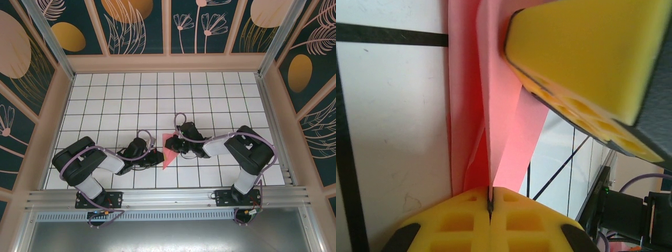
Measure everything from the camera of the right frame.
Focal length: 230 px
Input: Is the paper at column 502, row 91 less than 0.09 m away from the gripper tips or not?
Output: yes
